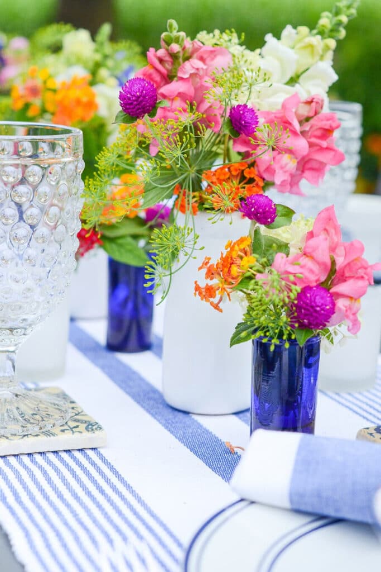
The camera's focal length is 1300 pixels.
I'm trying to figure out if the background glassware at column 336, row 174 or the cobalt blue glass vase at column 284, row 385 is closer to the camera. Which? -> cobalt blue glass vase
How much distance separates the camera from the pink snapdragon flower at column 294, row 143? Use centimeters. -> 90.6
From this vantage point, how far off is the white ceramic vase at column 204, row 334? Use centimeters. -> 95.3
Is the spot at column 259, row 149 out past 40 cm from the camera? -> Yes.
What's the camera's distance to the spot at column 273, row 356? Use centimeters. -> 84.1
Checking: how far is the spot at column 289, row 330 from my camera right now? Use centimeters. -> 82.2
